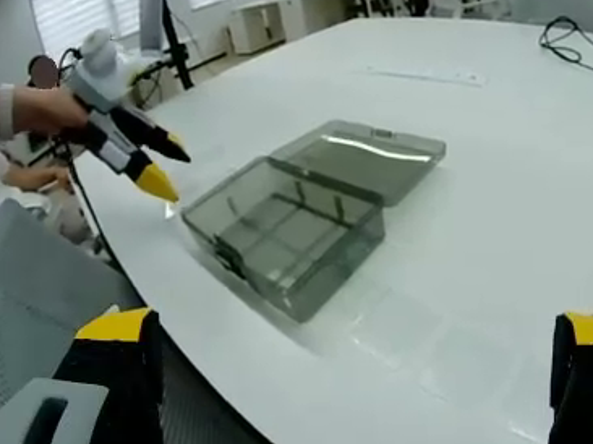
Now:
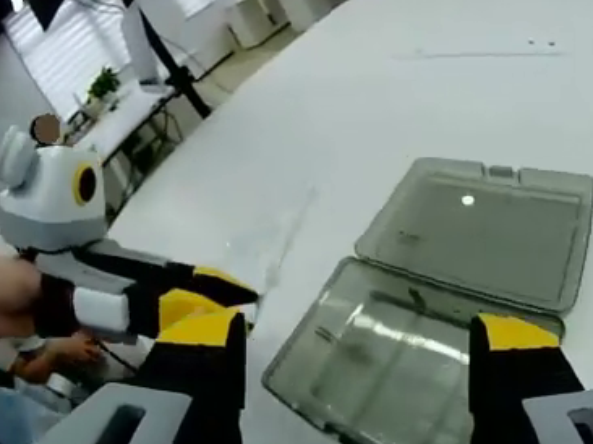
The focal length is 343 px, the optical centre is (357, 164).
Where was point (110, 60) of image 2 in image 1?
[110, 28]
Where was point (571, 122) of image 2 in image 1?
[456, 122]
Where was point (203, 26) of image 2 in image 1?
[205, 21]
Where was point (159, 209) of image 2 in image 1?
hidden
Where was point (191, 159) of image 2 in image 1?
[170, 113]
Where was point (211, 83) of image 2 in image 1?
[197, 77]
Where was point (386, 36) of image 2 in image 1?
[351, 56]
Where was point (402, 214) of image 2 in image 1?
[308, 148]
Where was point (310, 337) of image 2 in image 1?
[221, 200]
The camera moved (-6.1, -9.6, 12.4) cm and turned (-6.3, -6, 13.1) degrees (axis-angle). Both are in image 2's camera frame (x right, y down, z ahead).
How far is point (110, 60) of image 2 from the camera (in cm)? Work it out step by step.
Same point in image 1: (110, 28)
Lens distortion: too large to triangulate
Depth by eye ≈ 347.4 cm
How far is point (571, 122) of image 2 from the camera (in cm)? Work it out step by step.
Same point in image 1: (456, 122)
Lens distortion: too large to triangulate
Depth by eye ≈ 30.4 cm
